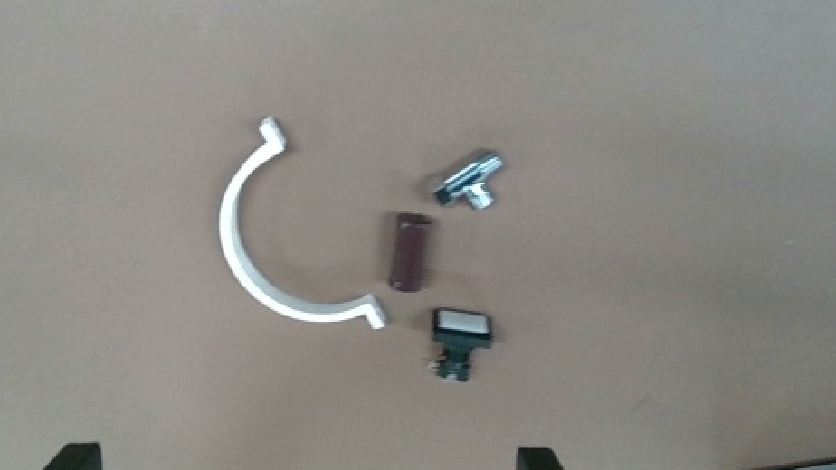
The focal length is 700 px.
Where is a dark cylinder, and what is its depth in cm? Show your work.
Position in the image: (413, 226)
Opposite edges: (403, 289), (416, 214)
Size in the image = √((416 − 403)² + (289 − 214)²) = 76 px
Actual size ≈ 6.4 cm
Depth = focal length × actual size ÷ size in the image = 700 × 6.4 ÷ 76 = 58.9 cm
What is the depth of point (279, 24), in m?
0.555
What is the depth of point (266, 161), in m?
0.589
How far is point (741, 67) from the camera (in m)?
0.534
